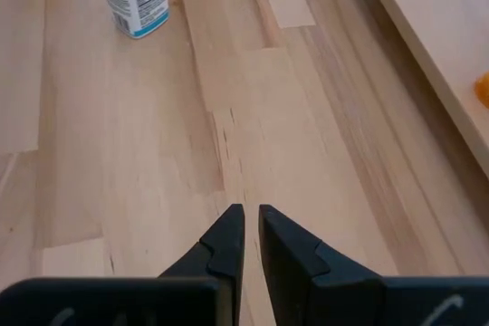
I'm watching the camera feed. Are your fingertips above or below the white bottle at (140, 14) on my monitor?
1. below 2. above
1.

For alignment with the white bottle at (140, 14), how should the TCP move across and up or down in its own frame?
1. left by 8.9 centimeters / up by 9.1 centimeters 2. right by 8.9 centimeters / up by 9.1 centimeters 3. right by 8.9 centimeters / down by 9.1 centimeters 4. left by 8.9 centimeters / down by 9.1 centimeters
1.

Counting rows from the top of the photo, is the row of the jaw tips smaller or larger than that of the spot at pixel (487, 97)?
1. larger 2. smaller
1.

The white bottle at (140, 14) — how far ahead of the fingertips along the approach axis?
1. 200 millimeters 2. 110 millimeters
1.

